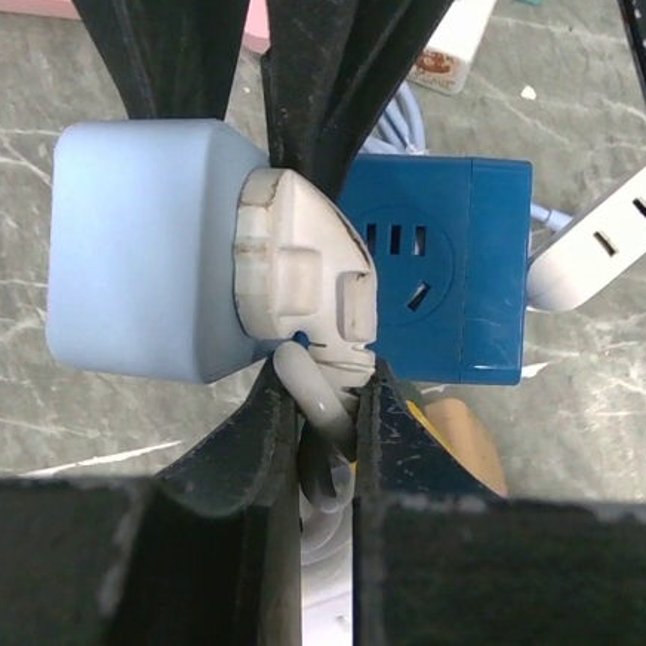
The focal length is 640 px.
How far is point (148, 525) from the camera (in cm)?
3.4
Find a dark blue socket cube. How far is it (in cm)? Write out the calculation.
Location: (437, 212)
Endpoints: (428, 380), (436, 157)
Span in the image = √((436 - 428)² + (380 - 157)²) = 223 px
Physical span ≈ 5.7 cm
Distance from the camera = focal length · physical span / span in the image = 640 · 5.7 / 223 = 16.4 cm
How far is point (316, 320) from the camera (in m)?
0.117
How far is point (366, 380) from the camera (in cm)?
12.3
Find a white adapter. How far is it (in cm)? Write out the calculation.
Location: (599, 245)
Endpoints: (594, 209), (635, 259)
Span in the image = √((635 - 594)² + (259 - 209)²) = 65 px
Physical span ≈ 1.6 cm
Distance from the camera = focal length · physical span / span in the image = 640 · 1.6 / 65 = 15.8 cm
